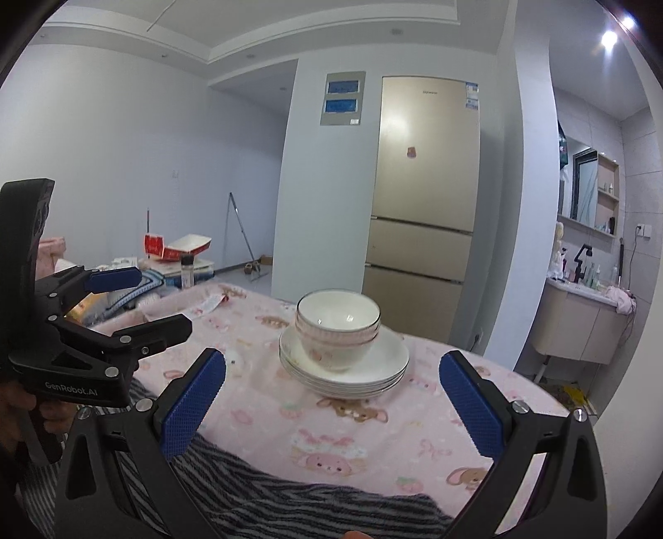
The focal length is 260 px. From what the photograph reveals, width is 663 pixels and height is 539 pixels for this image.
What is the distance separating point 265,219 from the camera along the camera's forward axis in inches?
148.51

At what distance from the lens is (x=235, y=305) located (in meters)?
0.60

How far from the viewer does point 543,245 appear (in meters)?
0.98

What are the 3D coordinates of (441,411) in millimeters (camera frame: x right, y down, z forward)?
(162, 197, 309)

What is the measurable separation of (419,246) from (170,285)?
107.8 cm

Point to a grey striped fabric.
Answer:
(290, 510)

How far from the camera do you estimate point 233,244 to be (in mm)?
3311

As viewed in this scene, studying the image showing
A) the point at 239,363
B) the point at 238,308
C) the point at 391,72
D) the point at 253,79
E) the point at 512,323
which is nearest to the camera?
the point at 239,363

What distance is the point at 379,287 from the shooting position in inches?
52.02

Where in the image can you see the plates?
(344,369)

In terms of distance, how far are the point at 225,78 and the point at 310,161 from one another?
164.4cm

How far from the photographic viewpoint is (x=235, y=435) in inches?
9.38

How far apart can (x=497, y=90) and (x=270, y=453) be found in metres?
2.24

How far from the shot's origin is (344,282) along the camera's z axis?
198.8 centimetres

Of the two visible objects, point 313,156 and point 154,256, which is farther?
point 313,156

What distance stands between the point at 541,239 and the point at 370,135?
1347mm

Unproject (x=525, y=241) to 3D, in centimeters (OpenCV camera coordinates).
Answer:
(100.7, -18.3, 102.1)

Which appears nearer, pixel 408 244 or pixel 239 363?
pixel 239 363

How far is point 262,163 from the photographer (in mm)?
3358
